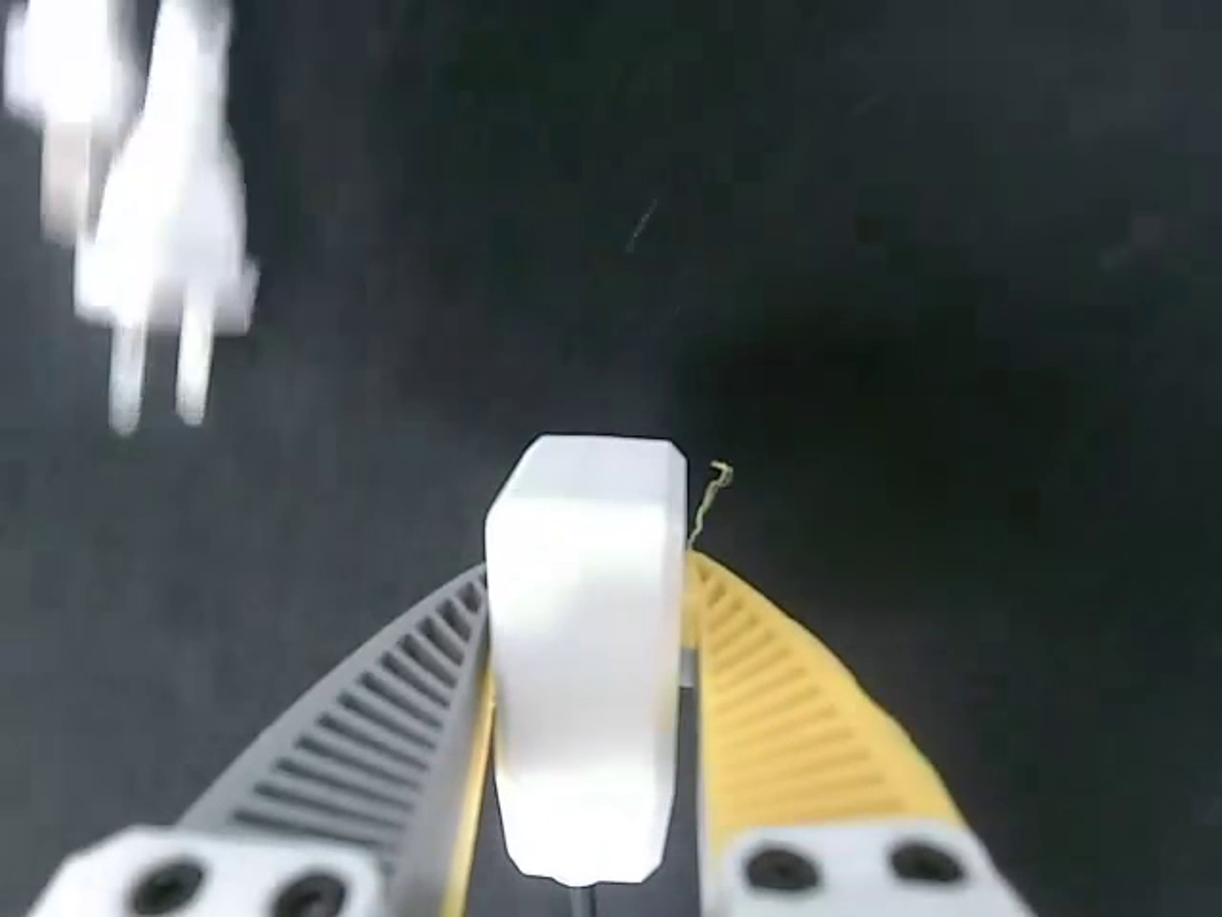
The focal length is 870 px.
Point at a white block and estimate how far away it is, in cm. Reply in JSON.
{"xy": [587, 520], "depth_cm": 9.8}
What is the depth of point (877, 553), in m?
0.146
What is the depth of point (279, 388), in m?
0.158
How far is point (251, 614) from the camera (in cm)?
16.9
